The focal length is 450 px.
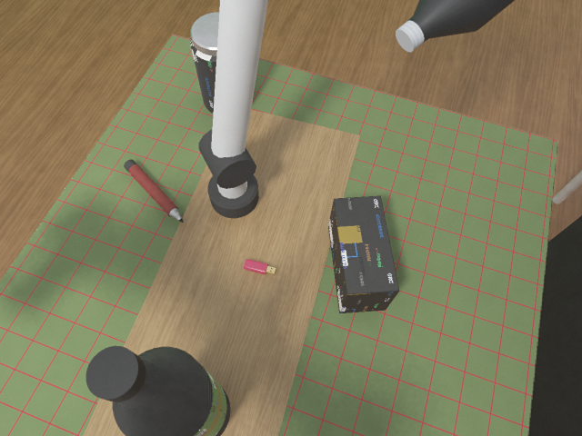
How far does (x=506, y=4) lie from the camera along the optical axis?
0.51 metres

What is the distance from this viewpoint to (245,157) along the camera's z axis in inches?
21.45

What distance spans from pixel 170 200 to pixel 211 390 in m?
0.33

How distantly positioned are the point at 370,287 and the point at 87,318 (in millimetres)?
363

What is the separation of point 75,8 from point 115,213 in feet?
5.16

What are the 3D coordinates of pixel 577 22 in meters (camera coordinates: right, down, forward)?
(1.173, -0.802, 1.836)

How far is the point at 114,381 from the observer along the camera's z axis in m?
0.26

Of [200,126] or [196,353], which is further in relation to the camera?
[200,126]

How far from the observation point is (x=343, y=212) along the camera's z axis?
1.850 ft

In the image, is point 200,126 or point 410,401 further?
point 200,126

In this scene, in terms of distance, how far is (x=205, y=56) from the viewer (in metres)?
0.62

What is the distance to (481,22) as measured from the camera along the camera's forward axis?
1.655ft

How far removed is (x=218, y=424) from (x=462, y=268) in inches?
14.87

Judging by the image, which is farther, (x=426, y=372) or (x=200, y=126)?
(x=200, y=126)

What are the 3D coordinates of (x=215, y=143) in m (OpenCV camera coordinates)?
(-0.090, -0.089, 0.530)

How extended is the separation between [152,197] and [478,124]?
0.53 m

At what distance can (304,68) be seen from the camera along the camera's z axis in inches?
66.54

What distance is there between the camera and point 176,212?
635mm

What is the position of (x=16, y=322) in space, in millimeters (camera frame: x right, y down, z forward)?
(-352, 135, 575)

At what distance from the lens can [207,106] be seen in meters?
0.72

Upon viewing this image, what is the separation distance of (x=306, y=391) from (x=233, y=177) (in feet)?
0.91
